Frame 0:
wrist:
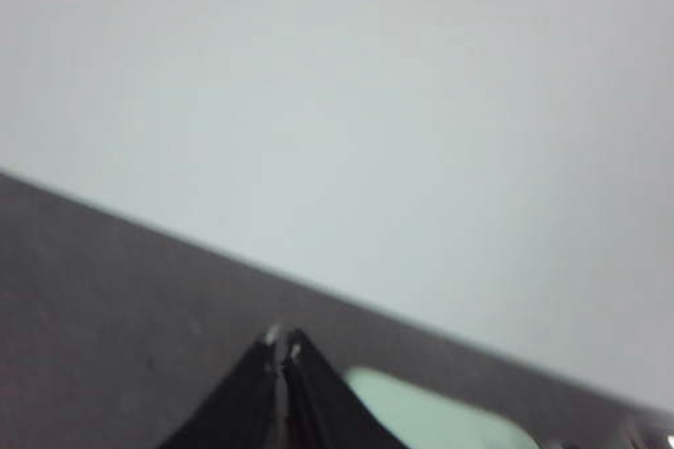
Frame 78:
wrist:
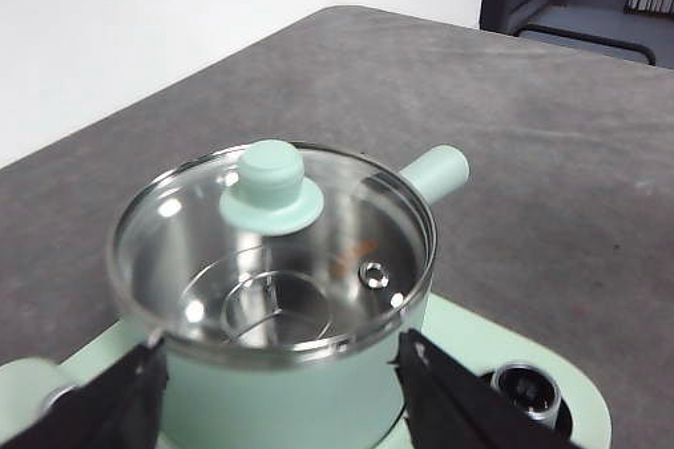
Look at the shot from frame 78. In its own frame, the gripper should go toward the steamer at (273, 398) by 0.005 m left and 0.089 m down.
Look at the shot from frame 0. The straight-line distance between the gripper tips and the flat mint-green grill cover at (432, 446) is 0.335 m.
